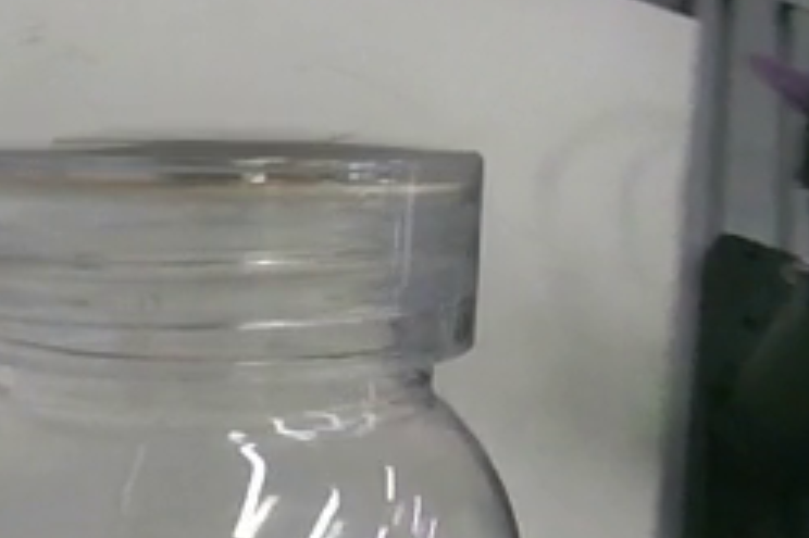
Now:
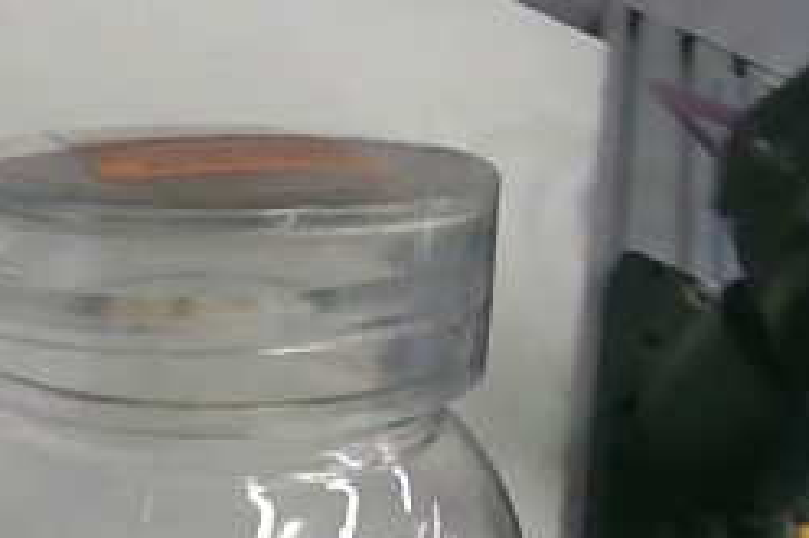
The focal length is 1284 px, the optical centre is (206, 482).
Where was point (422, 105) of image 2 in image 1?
[503, 100]
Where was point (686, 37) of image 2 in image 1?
[784, 8]
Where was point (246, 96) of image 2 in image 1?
[325, 105]
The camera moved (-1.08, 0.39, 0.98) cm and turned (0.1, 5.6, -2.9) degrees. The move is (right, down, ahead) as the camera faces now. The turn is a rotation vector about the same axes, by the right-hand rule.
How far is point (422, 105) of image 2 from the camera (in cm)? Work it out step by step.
In image 1: (503, 100)
Lens distortion: small
Corrected for the turn = (503, 100) rotated by (-0.1, -5.6, 2.9) degrees = (392, 121)
Disparity in x = 392 − 422 = -30 px
Pixels from centre = 392 − 206 = 186 px
Depth = (focal length × move right − pixels from centre × move ahead) / disparity = (1284 × (-1.08) − 186 × 0.98) / (-30) = (-1386.72 − 182.28) / (-30) = -1569 / (-30) = 52.3 cm
